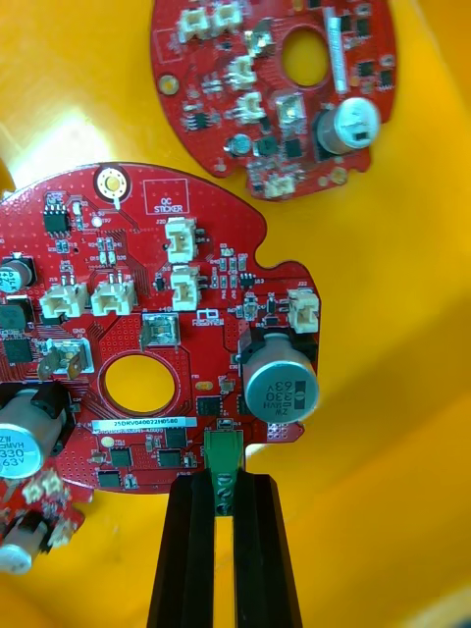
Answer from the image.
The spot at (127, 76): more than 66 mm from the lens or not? yes
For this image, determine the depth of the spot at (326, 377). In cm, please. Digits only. 18
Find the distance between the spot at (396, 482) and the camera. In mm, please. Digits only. 174
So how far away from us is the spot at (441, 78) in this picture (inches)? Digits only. 6
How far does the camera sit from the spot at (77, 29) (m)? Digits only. 0.13
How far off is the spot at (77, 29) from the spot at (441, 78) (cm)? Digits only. 14
